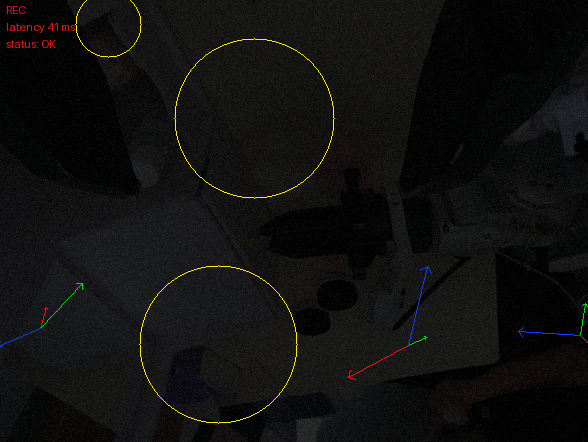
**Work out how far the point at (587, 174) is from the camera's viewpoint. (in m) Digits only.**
0.280

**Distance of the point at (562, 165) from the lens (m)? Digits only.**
0.289

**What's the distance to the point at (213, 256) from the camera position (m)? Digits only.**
0.310

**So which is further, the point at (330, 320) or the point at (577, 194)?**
point at (330, 320)

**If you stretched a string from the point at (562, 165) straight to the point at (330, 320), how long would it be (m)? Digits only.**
0.344

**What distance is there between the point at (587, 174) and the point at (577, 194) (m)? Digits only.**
0.017

